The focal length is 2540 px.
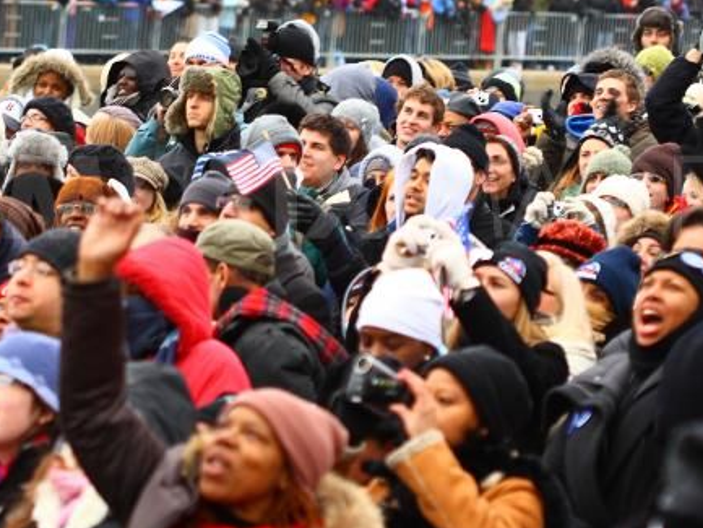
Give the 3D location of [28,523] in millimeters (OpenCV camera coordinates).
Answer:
(-759, 610, 5982)

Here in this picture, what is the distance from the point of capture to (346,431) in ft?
19.6

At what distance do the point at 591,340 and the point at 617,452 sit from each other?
1361 mm

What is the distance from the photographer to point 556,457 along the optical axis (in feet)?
23.4

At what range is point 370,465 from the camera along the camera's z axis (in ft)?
19.7

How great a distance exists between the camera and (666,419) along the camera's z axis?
654 cm

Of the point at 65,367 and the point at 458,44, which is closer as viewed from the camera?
the point at 65,367

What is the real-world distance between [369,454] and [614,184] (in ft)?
15.0

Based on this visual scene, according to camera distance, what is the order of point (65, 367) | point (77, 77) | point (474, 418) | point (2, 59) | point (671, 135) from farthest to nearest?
point (2, 59) → point (77, 77) → point (671, 135) → point (474, 418) → point (65, 367)

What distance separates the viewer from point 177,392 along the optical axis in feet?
20.4

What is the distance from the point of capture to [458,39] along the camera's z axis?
1345 inches

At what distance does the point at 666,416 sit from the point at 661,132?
4.26 m

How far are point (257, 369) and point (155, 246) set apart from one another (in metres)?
0.56

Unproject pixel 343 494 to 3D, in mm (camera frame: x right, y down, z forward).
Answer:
(-18, 499, 5519)

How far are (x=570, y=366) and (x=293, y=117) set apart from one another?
5143 millimetres

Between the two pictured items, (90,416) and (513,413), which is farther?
(513,413)

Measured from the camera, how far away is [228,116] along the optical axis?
39.4 feet

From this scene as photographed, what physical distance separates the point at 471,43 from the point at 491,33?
1.32ft

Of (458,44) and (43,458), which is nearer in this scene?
(43,458)

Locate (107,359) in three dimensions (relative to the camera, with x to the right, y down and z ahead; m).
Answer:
(-0.51, 0.20, 5.33)

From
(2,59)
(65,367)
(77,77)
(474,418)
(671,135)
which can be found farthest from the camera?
(2,59)

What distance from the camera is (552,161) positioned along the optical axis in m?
14.0

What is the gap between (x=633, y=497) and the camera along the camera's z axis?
682 centimetres
